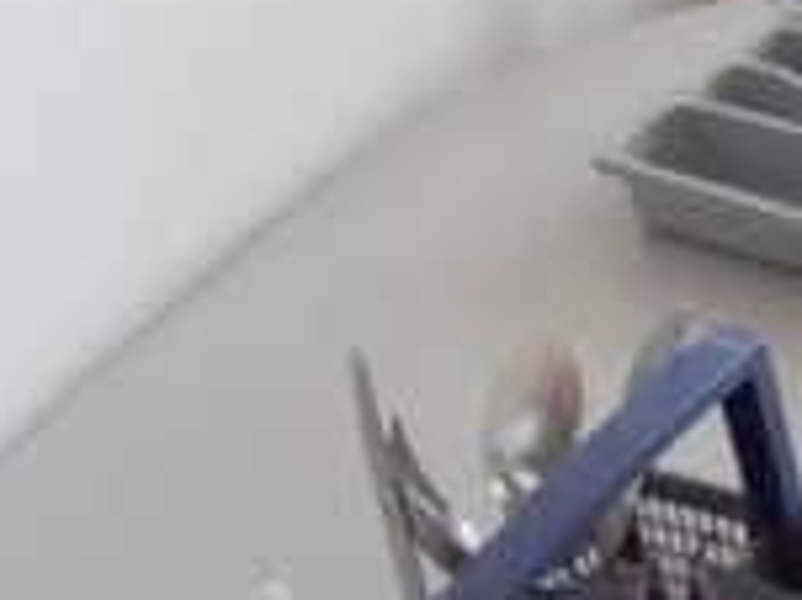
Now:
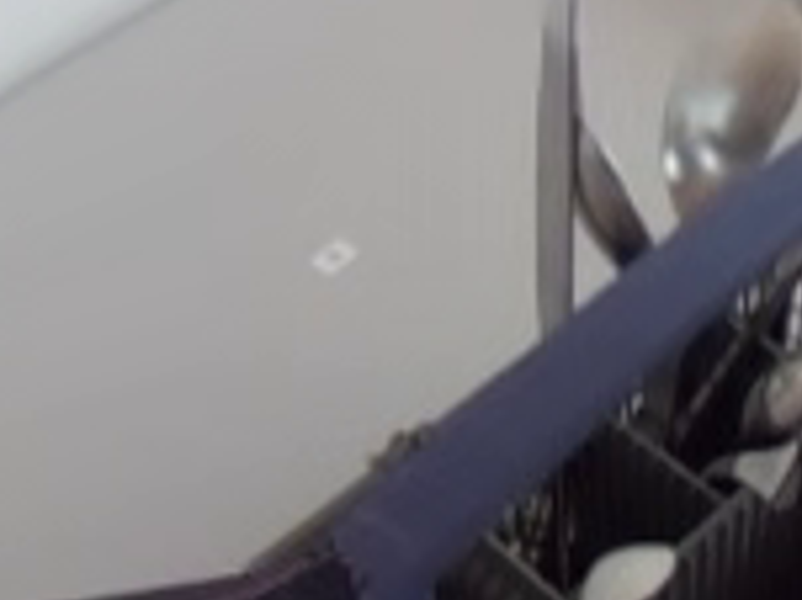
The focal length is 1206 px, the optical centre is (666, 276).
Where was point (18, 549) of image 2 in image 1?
out of view
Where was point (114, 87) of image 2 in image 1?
[50, 472]
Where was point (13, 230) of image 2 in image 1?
out of view
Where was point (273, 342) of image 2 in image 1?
out of view
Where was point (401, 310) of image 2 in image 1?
out of view
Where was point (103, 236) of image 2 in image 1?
out of view
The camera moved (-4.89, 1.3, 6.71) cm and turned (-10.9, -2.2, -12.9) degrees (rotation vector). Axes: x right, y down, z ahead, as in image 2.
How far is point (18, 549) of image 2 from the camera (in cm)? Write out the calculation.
Match in image 1: out of view, so can't triangulate
Estimated depth ≈ 41.9 cm
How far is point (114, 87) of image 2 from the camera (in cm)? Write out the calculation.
Match in image 1: (50, 472)
Lens distortion: too large to triangulate
Estimated depth ≈ 62.9 cm
